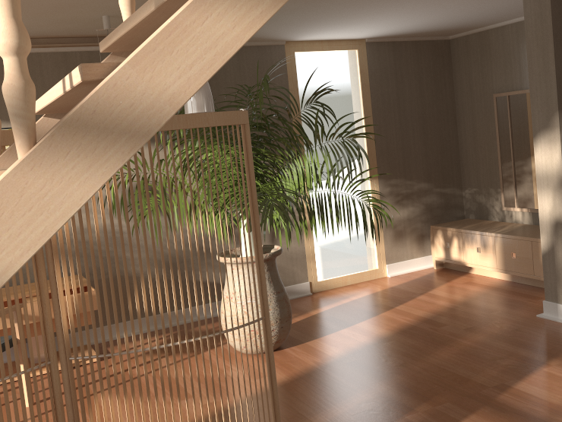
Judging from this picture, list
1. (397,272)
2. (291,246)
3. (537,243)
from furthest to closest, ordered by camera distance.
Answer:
(397,272)
(291,246)
(537,243)

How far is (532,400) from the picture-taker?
358cm

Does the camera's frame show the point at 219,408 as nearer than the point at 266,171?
Yes

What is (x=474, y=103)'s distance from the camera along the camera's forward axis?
6858 mm

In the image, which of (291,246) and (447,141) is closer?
(291,246)

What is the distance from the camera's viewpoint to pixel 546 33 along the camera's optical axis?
15.0 feet

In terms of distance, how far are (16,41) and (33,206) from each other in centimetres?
26

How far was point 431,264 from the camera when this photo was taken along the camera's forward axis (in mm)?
7081

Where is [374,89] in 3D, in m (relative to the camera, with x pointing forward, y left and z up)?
(6.67, -0.93, 1.22)

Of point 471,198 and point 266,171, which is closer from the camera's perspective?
point 266,171

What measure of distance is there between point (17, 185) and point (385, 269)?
5.99 meters

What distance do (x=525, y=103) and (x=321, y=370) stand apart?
3408mm

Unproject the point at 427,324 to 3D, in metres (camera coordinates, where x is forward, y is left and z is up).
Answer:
(5.12, -1.11, -0.86)

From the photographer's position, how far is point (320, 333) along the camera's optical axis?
17.1ft

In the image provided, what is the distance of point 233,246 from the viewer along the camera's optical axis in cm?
613

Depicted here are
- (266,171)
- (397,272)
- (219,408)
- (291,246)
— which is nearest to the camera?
(219,408)

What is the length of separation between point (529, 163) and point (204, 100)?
4160 mm

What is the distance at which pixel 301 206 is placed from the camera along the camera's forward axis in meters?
4.72

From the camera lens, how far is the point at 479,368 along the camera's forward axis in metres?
4.12

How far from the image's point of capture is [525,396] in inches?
143

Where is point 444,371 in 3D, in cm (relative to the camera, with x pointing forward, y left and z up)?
(413, -101, -98)

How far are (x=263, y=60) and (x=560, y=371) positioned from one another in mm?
3686

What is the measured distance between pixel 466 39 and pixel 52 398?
5757 millimetres
